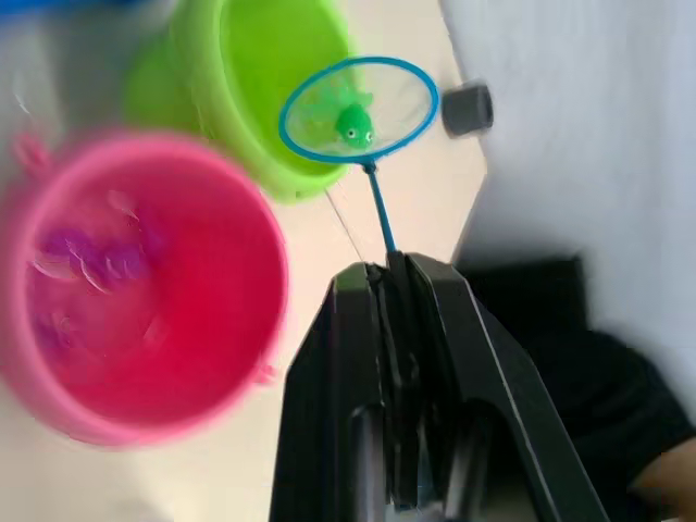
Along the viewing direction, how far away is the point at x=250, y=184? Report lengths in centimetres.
19.4

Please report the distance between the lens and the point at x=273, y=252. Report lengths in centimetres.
20.6

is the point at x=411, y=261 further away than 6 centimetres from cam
Yep

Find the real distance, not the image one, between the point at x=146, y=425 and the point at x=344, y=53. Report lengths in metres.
0.215

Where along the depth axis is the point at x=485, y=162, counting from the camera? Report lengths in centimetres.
79.1

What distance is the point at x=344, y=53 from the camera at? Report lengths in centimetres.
24.7

